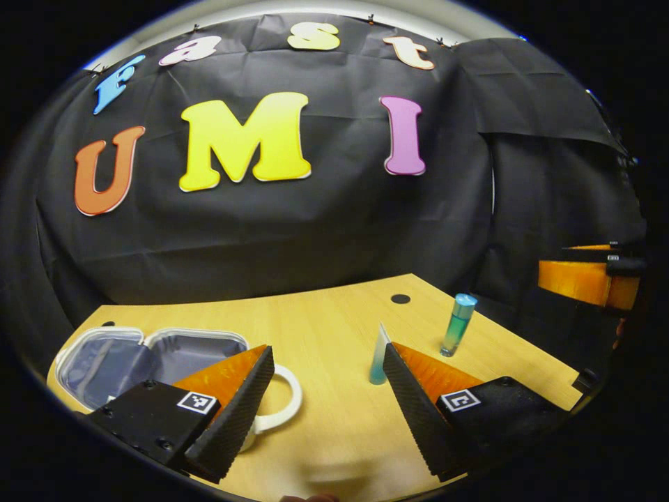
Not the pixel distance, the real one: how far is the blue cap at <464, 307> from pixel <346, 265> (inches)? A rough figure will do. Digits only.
15
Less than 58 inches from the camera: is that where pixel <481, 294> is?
yes
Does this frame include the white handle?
yes
